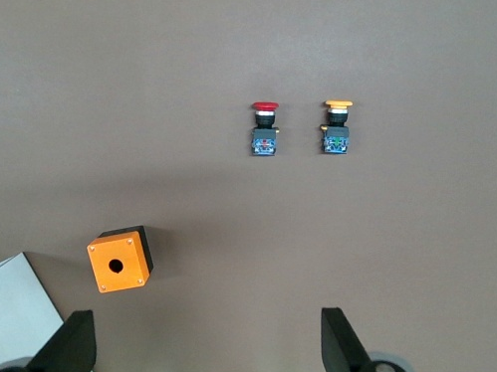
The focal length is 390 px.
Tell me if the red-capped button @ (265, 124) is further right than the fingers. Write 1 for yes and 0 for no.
1

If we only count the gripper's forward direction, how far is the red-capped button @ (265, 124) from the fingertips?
Moving straight along its axis, the tool tip reaches the level of the red-capped button @ (265, 124) after 42.0 cm.

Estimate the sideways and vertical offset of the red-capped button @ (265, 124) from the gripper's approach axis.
The in-plane displacement from the gripper axis to the red-capped button @ (265, 124) amounts to 6.2 cm to the right and 8.7 cm up.

